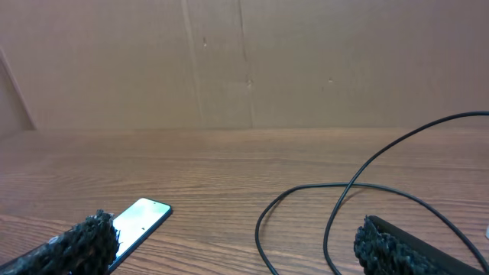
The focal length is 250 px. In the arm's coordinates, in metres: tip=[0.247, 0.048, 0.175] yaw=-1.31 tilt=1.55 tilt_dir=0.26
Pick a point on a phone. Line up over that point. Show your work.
Phone: pixel (143, 217)
Spot straight below the gripper: below the picture
Gap right in the picture ~ -0.177 m
Gap up in the picture ~ 0.219 m
Picture right, in the arm's axes = (cos(yaw), sin(yaw)) = (cos(-1.31), sin(-1.31)) = (0.258, -0.966)
Picture up, in the arm's axes = (-sin(yaw), cos(yaw)) = (0.966, 0.258)
Move = gap right * picture right + gap up * picture up = -0.177 * (0.258, -0.966) + 0.219 * (0.966, 0.258) = (0.166, 0.227) m
New position = tip + move = (0.247, 0.048) + (0.166, 0.227) = (0.413, 0.275) m
Length of the move = sqrt(0.166**2 + 0.227**2) = 0.281 m
Already lined up (within 0.02 m)? 0.281 >= 0.02, so no
